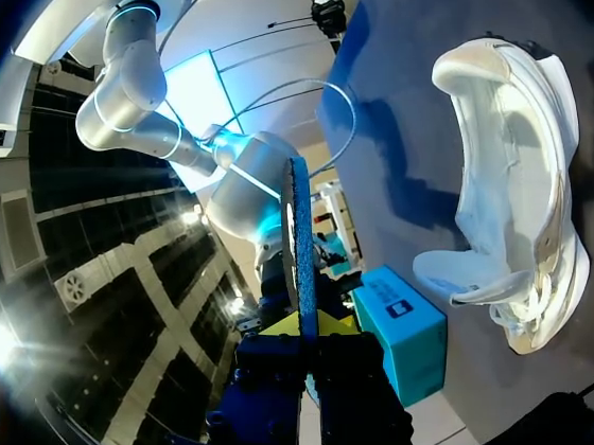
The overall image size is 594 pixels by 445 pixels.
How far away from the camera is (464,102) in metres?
0.106

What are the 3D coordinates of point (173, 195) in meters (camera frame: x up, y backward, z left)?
(0.705, -5.179, 3.220)

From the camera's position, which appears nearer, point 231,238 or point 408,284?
point 408,284

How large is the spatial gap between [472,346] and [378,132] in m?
0.487

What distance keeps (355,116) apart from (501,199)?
1.525 ft

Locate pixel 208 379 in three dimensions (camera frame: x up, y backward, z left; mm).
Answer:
(-3544, -3881, 2079)

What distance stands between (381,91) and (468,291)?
0.398 m

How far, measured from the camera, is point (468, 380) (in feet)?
0.915

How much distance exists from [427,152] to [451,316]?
1.062ft

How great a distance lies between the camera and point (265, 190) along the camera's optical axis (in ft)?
1.134

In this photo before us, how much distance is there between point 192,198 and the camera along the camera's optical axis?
19.400 ft

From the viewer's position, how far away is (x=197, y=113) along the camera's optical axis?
1.375m

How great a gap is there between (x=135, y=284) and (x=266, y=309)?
436.6 cm

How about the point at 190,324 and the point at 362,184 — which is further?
the point at 190,324

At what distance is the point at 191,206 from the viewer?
19.062ft

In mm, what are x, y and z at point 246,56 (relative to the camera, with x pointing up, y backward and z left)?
(1648, -1745, 529)

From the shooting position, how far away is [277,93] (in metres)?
1.893

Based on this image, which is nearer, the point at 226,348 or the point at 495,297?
the point at 495,297

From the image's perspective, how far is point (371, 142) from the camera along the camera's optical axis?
498 mm

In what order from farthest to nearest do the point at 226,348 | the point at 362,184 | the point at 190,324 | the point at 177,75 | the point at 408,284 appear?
the point at 226,348, the point at 190,324, the point at 177,75, the point at 362,184, the point at 408,284

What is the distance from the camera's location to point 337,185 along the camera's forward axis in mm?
1833

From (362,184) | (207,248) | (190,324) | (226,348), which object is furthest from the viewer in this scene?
(207,248)

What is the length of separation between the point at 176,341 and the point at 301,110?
15.107ft
